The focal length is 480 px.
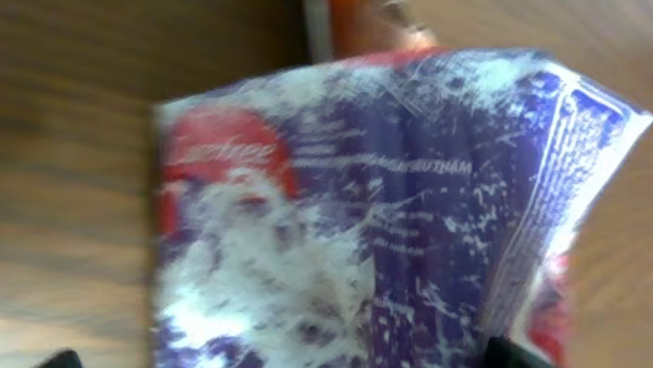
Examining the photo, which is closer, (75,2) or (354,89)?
(354,89)

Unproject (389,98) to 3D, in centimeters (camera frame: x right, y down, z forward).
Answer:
(1.3, -1.8, 10.5)

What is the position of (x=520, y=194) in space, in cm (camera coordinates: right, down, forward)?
(3.6, 0.2, 9.4)

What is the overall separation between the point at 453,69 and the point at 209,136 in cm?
7.3

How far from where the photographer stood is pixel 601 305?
0.401 metres

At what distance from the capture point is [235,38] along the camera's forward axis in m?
0.194

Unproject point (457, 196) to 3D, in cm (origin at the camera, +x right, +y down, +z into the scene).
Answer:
(2.5, 0.3, 9.6)

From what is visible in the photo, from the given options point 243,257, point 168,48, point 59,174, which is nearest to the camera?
point 243,257

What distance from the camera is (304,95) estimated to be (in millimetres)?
120

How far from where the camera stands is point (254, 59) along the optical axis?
0.656 feet

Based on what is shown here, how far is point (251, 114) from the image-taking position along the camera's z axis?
0.130 meters

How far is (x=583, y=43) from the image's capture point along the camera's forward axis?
1.237 ft

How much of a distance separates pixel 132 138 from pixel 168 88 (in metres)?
0.024

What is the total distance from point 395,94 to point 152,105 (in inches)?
4.09

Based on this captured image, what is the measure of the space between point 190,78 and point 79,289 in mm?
89

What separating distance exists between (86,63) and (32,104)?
2.3cm

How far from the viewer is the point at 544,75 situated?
93mm

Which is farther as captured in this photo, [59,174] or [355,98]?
[59,174]

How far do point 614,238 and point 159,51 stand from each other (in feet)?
1.285

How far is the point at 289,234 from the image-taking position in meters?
0.119

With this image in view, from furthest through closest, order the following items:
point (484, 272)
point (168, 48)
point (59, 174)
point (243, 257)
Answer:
point (168, 48) → point (59, 174) → point (243, 257) → point (484, 272)

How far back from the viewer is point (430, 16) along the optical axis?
10.59 inches

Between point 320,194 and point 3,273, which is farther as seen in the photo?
point 3,273
